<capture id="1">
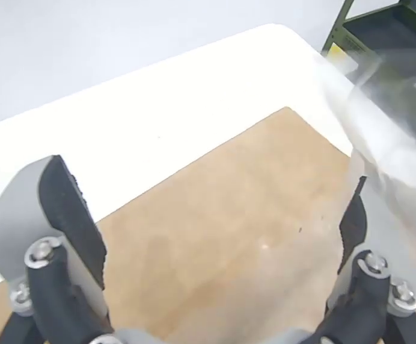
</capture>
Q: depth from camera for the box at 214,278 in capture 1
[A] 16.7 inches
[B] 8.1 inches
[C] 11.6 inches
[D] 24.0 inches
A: [B]
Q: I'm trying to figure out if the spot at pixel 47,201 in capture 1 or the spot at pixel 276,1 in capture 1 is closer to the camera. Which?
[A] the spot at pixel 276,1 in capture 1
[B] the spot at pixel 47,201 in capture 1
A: [B]
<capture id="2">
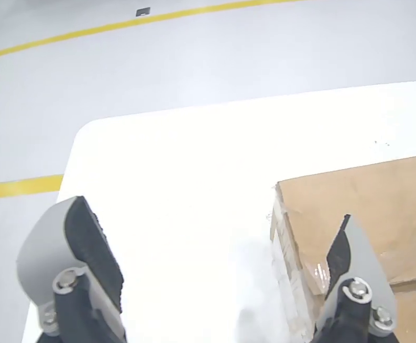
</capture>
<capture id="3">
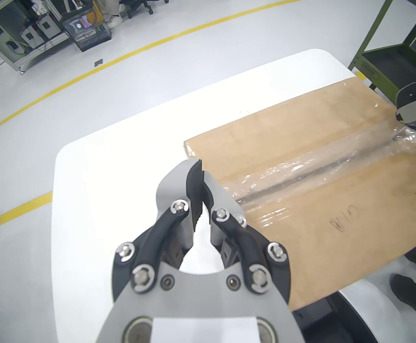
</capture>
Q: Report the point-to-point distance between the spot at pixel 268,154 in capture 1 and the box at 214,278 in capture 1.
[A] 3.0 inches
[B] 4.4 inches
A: [B]
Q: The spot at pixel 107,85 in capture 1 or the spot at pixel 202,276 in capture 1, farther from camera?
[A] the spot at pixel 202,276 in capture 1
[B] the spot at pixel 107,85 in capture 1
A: [B]
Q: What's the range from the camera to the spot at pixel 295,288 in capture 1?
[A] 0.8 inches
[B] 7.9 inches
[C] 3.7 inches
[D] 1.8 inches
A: [B]
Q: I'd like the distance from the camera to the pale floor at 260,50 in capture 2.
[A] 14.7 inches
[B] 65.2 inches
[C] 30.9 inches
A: [B]
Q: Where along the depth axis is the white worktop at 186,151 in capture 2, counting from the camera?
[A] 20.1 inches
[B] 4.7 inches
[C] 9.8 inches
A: [A]
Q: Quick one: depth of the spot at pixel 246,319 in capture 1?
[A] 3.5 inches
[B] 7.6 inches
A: [B]
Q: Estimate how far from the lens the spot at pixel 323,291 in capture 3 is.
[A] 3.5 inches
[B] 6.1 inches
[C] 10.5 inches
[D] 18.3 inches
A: [B]
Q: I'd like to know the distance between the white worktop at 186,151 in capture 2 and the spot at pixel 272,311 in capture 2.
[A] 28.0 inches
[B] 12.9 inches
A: [B]
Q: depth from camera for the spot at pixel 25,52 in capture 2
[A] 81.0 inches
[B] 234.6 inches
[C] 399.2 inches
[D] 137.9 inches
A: [A]
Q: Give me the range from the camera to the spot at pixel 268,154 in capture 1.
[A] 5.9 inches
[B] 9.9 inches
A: [B]
